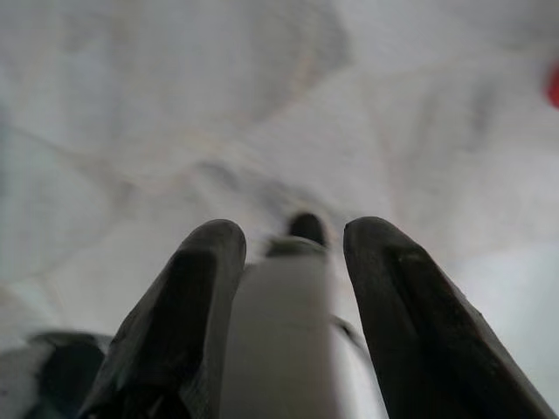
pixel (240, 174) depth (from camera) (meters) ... 0.65
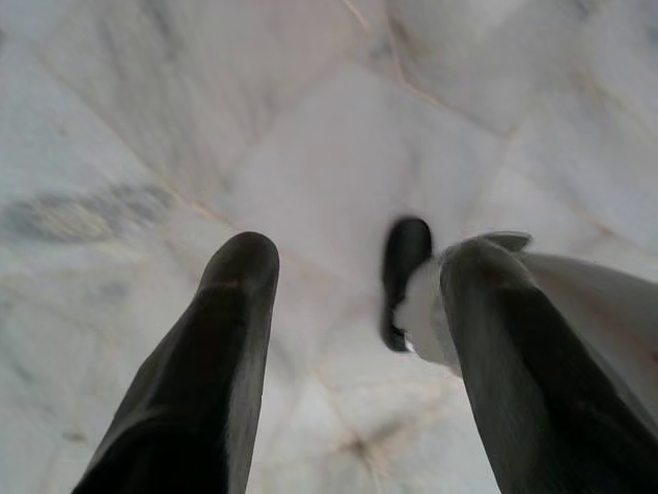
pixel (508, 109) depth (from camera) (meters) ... 0.61
